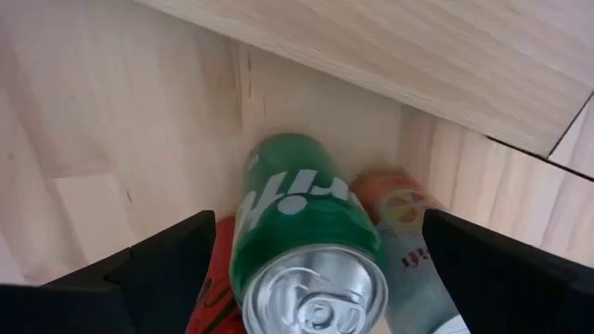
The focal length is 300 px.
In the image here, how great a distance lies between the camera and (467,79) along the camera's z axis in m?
0.16

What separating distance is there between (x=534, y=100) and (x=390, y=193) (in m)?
0.10

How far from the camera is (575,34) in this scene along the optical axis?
160mm

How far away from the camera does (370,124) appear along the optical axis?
0.21 m

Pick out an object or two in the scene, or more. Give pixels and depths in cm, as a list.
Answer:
- green Sprite can (302, 227): 10.4 cm

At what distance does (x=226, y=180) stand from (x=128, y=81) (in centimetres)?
8.8

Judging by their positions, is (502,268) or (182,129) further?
(182,129)

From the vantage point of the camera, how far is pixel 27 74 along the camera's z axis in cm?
17.7

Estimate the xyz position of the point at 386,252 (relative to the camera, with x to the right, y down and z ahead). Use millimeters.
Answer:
(49, 45, 159)

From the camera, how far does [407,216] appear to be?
16.9 cm

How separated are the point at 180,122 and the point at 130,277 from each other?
0.497 ft

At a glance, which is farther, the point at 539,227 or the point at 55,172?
the point at 539,227

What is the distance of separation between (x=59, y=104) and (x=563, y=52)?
0.965ft

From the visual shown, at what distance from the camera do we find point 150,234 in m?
0.23

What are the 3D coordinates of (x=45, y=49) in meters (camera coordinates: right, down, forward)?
(-0.145, -0.069, 0.173)

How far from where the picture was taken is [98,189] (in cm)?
20.9

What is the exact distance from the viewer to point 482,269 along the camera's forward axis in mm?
78

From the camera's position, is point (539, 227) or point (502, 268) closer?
point (502, 268)
